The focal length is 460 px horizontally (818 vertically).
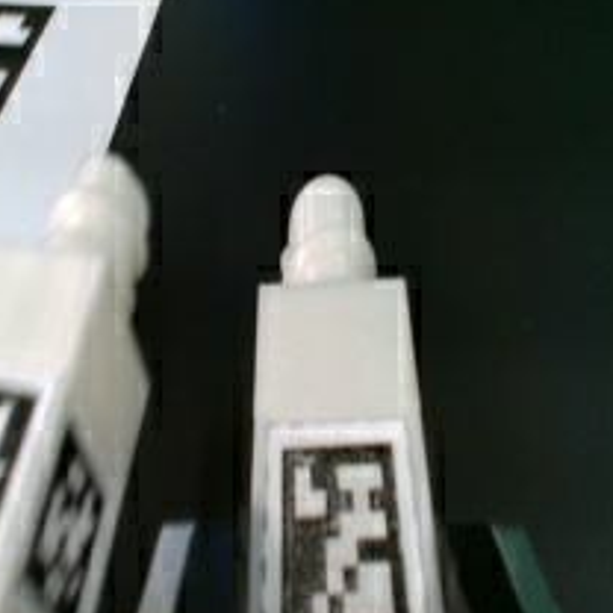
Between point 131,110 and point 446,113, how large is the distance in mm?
113

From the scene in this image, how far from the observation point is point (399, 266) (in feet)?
0.450

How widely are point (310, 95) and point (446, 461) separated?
0.092 meters

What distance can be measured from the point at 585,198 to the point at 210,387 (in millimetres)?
118

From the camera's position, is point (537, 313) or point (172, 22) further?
point (172, 22)

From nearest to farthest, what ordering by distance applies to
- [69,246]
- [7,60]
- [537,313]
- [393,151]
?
[69,246]
[537,313]
[393,151]
[7,60]

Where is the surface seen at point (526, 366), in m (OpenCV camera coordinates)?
(0.058, 0.009, 0.122)

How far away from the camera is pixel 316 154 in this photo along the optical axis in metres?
0.157

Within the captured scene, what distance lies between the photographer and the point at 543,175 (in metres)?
0.149

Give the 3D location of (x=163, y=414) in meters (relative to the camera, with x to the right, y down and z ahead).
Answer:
(-0.037, 0.016, 0.121)

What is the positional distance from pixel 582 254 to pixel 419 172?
0.049 meters

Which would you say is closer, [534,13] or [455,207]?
[455,207]

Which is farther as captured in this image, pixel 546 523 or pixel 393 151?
pixel 393 151

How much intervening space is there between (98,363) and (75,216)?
0.086 ft

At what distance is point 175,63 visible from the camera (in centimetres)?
18.1

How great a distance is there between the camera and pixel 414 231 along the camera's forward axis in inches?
5.59

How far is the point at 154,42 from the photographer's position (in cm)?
18.6

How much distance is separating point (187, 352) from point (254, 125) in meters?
0.058

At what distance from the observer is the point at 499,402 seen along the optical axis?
119 mm

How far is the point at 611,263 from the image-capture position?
13.4 centimetres

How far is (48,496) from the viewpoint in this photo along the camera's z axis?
0.086 m

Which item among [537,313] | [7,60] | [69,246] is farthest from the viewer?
[7,60]

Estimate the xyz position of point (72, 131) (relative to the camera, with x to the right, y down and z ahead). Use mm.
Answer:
(-83, -35, 166)
